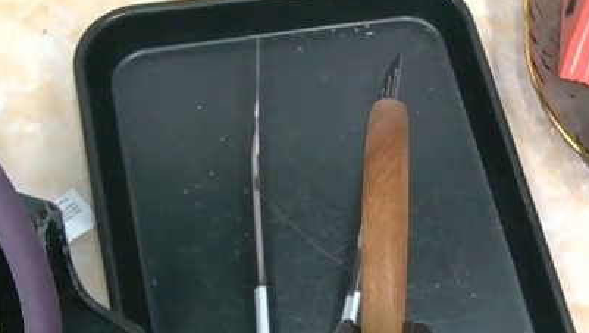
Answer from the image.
Prompt: camera to pixel (303, 8) distance pls
In centimeters, please.
Response: It's roughly 42.0 cm from the lens.

Prompt: Of pixel (340, 13) and pixel (97, 197), which sits deeper in the scene?
Response: Pixel (340, 13) is further away.

Prompt: Depth of pixel (169, 194) from the viewer? In centimeters, please.
Response: 38.5 cm.

Prompt: depth from camera for pixel (573, 195)
In centimeters, please.
Response: 39.0 cm from the camera.

Prompt: Give me the depth of pixel (326, 185). In centimeters, please.
Response: The camera is 38.9 cm from pixel (326, 185).

Prompt: What depth would a depth sensor at the camera report for pixel (467, 160)? In centimeters, please.
Response: I'd estimate 39.7 cm.

Prompt: Please compute the straight-line distance between pixel (303, 8) and pixel (97, 197). In centimeters, please.
Response: I get 17.1 cm.

Prompt: Straight-line distance, pixel (573, 195) to pixel (169, 194)? In centimeters, please.
Response: Approximately 25.0 cm.

